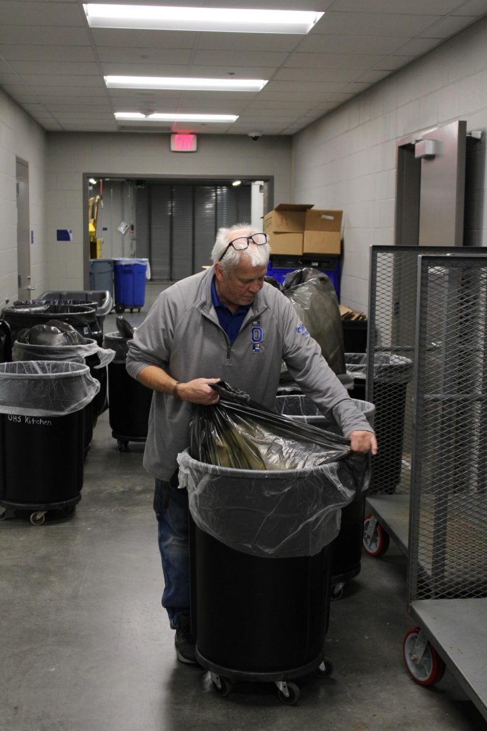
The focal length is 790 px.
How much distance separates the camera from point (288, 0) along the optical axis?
4500 millimetres

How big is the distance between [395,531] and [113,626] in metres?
1.19

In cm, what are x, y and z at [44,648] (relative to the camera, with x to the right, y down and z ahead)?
(-70, 99, 277)

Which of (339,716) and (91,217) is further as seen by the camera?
(91,217)

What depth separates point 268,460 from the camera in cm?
232

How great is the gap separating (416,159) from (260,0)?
6.65ft

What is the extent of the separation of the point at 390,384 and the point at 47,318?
2.53 m

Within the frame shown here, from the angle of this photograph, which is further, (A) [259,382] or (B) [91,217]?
(B) [91,217]

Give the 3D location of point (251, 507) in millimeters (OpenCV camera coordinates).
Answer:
(21, 400, 2225)

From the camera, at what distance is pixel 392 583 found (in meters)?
3.38

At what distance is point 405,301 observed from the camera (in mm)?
5293

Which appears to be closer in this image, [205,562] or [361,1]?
[205,562]

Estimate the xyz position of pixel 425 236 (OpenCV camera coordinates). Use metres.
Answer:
(1.21, -0.85, 5.23)

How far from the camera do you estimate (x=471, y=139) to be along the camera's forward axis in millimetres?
4660

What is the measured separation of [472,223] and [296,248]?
3.39 m

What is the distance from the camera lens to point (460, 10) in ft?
15.0

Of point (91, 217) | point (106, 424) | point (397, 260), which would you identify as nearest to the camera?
point (397, 260)

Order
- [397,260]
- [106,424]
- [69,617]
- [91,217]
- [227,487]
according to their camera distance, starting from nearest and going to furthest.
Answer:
[227,487] < [69,617] < [397,260] < [106,424] < [91,217]

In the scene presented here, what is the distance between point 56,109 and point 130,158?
84.0 inches

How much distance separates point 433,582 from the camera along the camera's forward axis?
8.76 feet

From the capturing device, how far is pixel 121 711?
2391mm

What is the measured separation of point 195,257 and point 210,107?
13318mm

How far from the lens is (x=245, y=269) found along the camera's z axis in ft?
7.75
